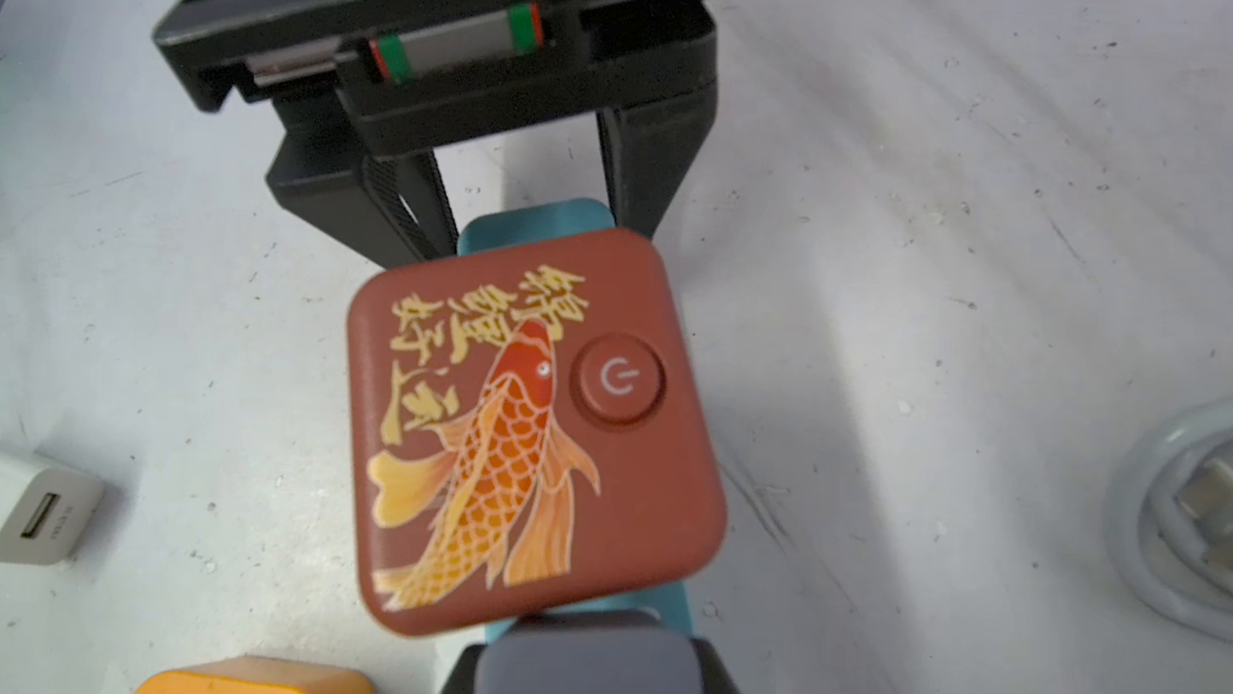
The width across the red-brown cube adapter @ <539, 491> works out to 5.3 cm.
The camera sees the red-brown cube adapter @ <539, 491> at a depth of 8.4 cm.
